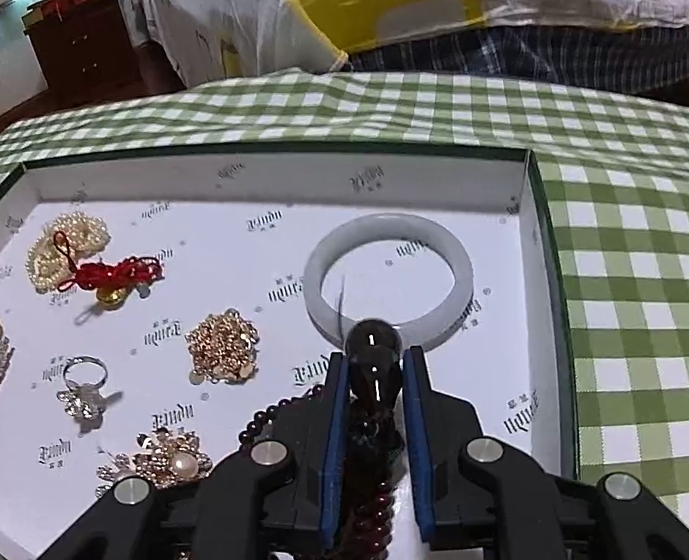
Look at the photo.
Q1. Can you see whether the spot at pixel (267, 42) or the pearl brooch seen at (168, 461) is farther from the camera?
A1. spot at pixel (267, 42)

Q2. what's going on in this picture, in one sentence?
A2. a black gripper with blue-edged jaws is over a white box with a dark green rim, holding dark beads above assorted jewelry on a checked tablecloth.

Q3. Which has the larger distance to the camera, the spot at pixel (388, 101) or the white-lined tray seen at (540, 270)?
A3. spot at pixel (388, 101)

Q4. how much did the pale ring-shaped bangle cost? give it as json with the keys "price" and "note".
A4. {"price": null, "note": "can't tell the price from a photo"}

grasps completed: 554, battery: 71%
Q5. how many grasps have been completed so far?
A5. 554 grasps have been completed.

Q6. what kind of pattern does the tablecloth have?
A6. it has a green and white checked pattern.

